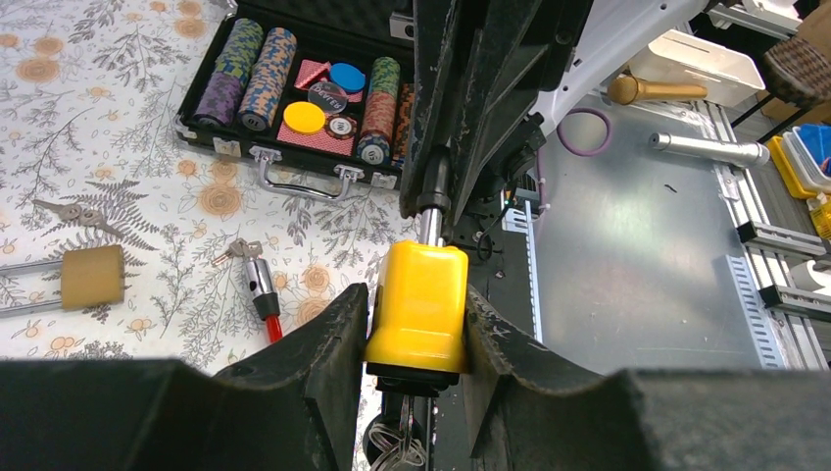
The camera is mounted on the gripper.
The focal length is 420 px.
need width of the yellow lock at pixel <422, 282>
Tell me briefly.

Around 2.3 centimetres across.

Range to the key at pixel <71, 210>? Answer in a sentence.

The depth is 42.1 centimetres.

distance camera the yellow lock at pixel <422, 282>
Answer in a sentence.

That's 11.3 centimetres.

